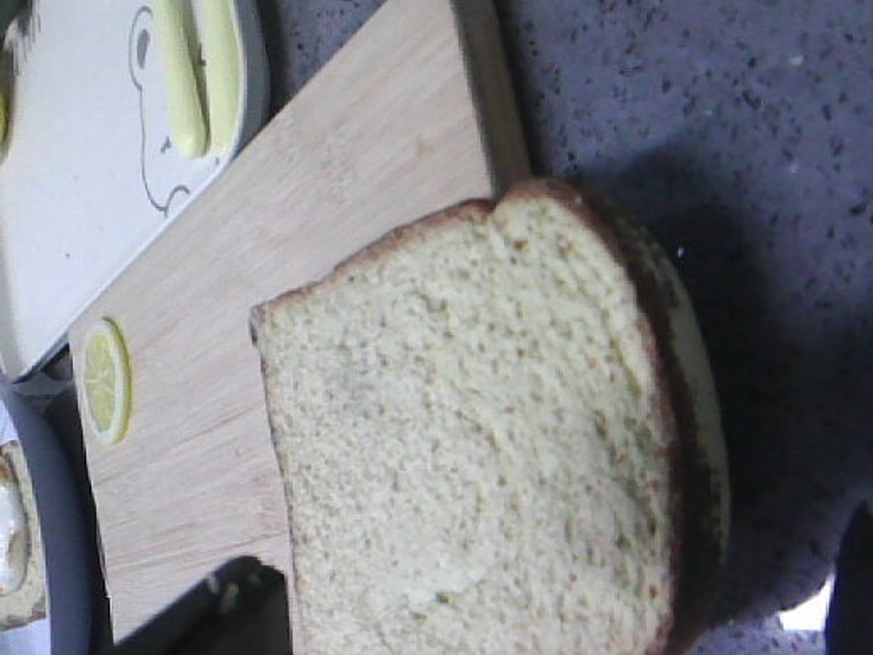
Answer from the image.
**Question:** How far is the bread displaced sideways from the gripper fingers? Measure in centimetres.
**Answer:** 1.7 left

**Question:** How far ahead along the tool axis is the bread from the TCP? Measure in centimetres.
**Answer:** 6.7

